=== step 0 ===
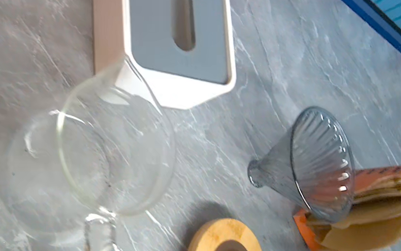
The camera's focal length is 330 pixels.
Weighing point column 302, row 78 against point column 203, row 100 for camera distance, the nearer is point column 203, row 100.
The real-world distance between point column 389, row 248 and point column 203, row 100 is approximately 46.0 centimeters.
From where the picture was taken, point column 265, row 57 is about 48.9 centimeters away.
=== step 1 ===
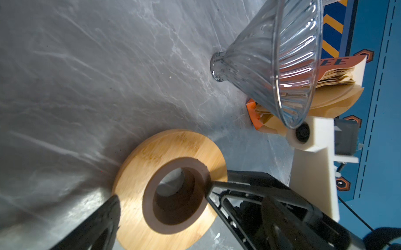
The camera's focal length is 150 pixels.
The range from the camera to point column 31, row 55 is 7.1 centimeters.
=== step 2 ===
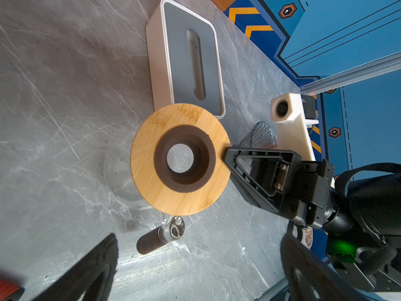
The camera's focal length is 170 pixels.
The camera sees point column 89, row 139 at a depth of 23.1 centimeters.
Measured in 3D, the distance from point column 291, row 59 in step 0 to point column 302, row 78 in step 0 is 3.3 centimeters.
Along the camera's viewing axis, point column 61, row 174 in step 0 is 25.4 centimeters out.
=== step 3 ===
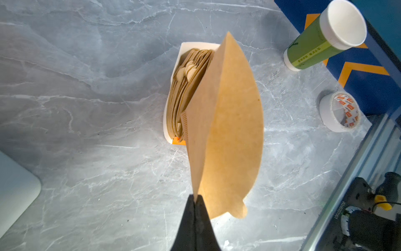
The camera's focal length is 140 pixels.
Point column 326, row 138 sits 33.6 centimeters from the camera.
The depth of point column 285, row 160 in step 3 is 30.4 centimeters.
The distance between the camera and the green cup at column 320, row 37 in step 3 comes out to 26.1 centimeters.
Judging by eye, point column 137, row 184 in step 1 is 10.0 centimeters from the camera.
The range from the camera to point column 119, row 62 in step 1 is 10.1 centimeters.
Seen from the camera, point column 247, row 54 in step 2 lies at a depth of 52.4 centimeters.
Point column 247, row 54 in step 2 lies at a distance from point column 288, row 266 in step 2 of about 55.9 centimeters.
